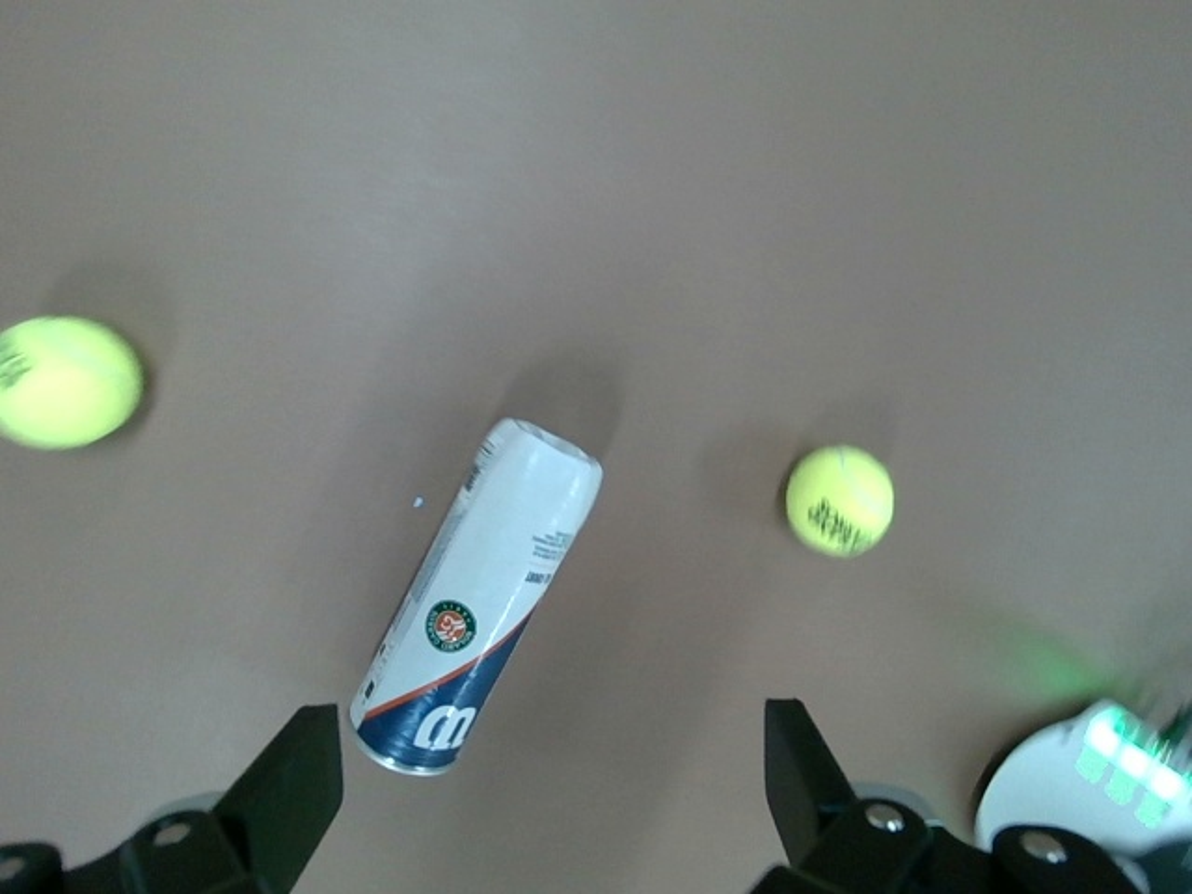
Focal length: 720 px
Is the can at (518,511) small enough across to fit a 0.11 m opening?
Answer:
Yes.
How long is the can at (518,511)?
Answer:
~0.214 m.
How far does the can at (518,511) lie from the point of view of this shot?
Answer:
~0.404 m.
